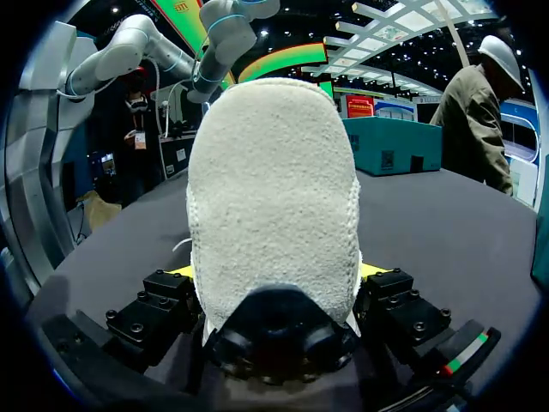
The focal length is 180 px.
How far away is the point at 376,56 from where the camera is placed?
4430 millimetres

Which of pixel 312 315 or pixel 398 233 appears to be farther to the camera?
pixel 398 233

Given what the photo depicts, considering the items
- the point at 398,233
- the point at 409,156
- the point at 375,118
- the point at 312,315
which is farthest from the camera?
the point at 409,156

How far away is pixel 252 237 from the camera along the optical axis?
0.183ft

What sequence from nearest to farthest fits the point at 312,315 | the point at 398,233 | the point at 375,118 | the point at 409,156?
the point at 312,315, the point at 398,233, the point at 375,118, the point at 409,156

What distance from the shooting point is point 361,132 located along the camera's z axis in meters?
0.41

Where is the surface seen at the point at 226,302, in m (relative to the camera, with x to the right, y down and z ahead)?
(-0.018, 0.036, 0.054)

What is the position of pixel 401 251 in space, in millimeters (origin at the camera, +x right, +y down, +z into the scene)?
(120, 53, 141)

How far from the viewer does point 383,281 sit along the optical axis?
66 millimetres

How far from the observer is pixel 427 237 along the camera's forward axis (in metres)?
0.15

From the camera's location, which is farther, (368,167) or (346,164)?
(368,167)

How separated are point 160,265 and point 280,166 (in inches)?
6.88

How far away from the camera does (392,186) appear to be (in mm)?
311

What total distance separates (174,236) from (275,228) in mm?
207

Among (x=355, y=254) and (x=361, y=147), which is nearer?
(x=355, y=254)

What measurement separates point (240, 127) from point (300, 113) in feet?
0.07

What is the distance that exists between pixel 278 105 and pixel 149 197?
1.560ft

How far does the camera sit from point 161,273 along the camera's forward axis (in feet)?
0.23

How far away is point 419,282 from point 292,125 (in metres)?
0.15

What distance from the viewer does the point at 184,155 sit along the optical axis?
2.25m

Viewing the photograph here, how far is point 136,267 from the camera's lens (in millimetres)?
144

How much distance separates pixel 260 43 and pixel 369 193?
310.86 inches

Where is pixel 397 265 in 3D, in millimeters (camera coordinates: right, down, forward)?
(105, 60, 127)
